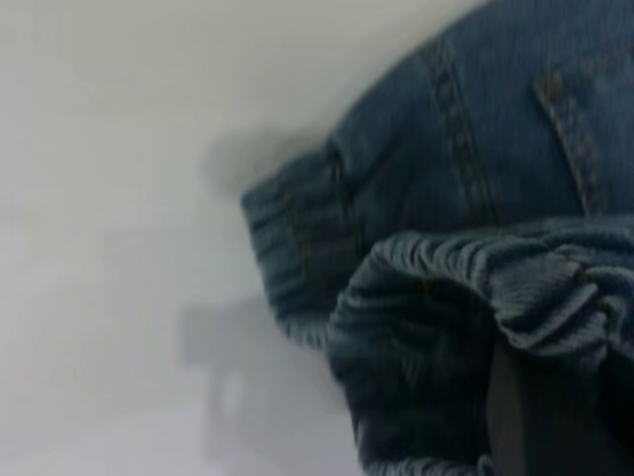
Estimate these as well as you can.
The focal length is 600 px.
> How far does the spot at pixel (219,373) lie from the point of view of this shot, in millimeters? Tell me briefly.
Somewhere near 257 millimeters.
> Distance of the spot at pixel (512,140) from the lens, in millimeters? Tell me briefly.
The spot at pixel (512,140) sits about 242 millimeters away.
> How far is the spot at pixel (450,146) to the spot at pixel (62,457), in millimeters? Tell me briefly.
About 205 millimeters.
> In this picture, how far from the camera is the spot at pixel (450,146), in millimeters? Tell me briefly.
Somewhere near 242 millimeters.
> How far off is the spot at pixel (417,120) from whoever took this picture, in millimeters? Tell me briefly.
Maybe 241 millimeters.
